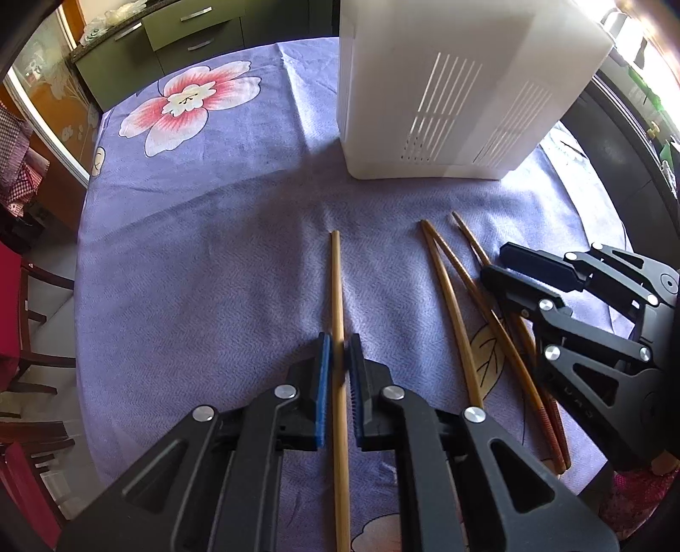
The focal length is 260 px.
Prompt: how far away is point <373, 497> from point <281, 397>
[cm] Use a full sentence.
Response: A straight line from point <281, 397> to point <373, 497> would be 9.1 centimetres long.

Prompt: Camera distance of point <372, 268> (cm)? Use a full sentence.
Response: The camera is separated from point <372, 268> by 14.1 centimetres.

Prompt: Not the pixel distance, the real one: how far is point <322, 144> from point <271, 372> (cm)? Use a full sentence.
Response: Measured in 3D, the distance from point <322, 144> to point <271, 372> is 15.0 centimetres.

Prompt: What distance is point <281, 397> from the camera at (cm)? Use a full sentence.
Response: The z-distance from the camera to point <281, 397> is 7.6 centimetres.

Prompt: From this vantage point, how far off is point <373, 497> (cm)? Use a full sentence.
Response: The distance between the lens and point <373, 497> is 10.3 centimetres.

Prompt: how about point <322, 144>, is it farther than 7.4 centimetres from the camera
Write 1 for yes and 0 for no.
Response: 1

